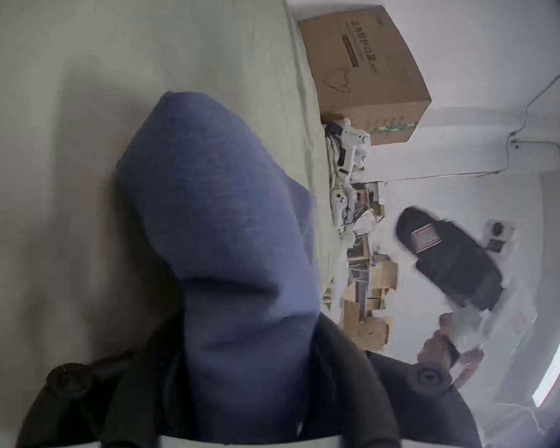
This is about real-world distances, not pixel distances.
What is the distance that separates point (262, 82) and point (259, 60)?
3.2 cm

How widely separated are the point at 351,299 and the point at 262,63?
169.3 centimetres

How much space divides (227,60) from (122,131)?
11.2 centimetres

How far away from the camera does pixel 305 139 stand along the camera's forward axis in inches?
13.75

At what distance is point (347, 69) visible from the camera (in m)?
0.73

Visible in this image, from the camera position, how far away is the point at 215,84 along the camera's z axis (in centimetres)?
11.0

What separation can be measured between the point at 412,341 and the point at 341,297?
2.69 meters

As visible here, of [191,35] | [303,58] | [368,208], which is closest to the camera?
[191,35]

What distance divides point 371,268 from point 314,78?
2.51 m

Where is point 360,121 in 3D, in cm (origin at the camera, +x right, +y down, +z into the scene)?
(37.6, -45.1, 85.3)

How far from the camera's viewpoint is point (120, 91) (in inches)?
2.04

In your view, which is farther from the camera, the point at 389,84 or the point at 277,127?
the point at 389,84

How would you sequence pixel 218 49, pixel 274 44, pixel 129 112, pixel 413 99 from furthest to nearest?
pixel 413 99 → pixel 274 44 → pixel 218 49 → pixel 129 112

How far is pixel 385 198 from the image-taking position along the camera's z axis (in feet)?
9.62

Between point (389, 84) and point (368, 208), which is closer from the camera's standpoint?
point (389, 84)

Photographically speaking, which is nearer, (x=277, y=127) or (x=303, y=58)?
(x=277, y=127)

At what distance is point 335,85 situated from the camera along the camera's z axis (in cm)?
75.7

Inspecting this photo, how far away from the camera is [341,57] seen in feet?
2.41

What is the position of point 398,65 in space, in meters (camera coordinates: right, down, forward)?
(0.540, -0.656, 0.659)

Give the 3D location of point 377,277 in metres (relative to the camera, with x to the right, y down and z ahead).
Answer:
(1.322, 0.729, 2.667)

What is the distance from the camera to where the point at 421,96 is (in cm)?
64.4

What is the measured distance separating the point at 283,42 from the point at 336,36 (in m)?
0.72

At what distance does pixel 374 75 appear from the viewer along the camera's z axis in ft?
2.30
